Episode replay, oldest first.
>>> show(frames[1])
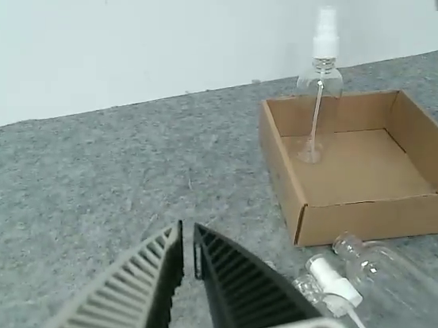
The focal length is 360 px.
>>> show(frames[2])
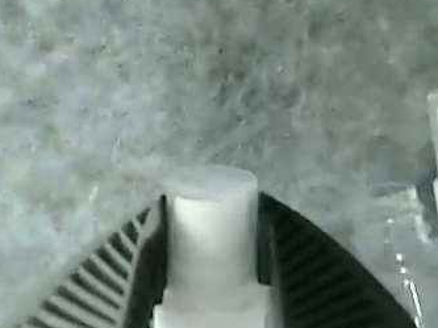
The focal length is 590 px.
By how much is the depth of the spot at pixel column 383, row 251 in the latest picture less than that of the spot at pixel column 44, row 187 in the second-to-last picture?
8.2 inches

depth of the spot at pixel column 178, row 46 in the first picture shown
About 20.0 inches

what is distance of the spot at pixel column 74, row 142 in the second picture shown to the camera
About 6.8 inches

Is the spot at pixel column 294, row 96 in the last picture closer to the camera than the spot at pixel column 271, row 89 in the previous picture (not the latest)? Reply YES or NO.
YES

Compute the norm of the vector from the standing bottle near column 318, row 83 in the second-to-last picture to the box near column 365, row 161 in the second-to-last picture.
About 4.4 inches

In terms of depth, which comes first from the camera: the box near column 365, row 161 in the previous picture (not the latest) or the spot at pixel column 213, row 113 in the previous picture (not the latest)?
The box near column 365, row 161 in the previous picture (not the latest)

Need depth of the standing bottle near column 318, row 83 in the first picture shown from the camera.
About 14.0 inches

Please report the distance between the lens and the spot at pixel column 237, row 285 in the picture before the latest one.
About 3.8 inches

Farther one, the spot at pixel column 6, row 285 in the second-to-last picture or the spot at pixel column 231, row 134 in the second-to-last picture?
The spot at pixel column 231, row 134 in the second-to-last picture

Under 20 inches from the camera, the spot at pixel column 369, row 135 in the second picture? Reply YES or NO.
YES

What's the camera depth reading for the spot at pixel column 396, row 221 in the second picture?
About 6.7 inches

